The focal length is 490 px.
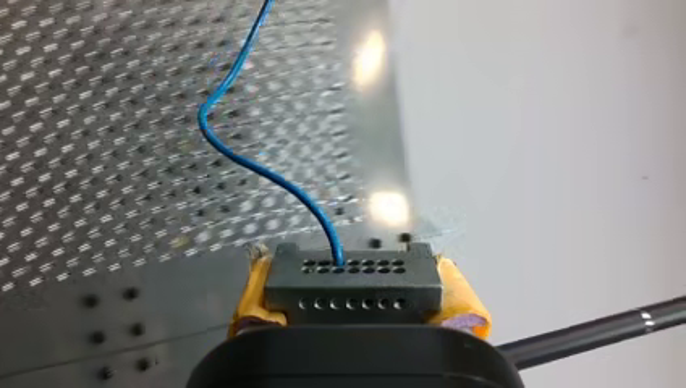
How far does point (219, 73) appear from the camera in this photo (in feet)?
1.365

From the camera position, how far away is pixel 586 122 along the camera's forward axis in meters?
0.512

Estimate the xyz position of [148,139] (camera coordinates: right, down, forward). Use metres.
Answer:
(-0.164, -0.057, 0.408)

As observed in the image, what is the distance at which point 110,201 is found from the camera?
0.400 metres

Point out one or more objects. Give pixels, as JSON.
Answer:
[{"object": "grey connector block", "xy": [353, 280]}, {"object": "blue cable", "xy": [240, 157]}]

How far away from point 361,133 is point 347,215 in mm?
77

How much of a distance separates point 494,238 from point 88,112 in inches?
15.16

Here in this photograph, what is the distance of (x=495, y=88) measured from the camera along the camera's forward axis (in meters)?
0.482

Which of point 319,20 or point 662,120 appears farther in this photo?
point 662,120

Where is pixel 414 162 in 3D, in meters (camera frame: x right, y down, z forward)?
(0.067, -0.043, 0.466)

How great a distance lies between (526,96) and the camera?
49.1 centimetres

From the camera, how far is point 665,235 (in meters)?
0.547

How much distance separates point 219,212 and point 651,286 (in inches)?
18.68

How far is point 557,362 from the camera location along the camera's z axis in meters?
0.518

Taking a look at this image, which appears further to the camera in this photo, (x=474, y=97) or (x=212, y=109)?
(x=474, y=97)

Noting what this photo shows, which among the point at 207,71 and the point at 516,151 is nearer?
the point at 207,71

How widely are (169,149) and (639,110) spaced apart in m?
0.485

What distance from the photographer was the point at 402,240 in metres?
0.455
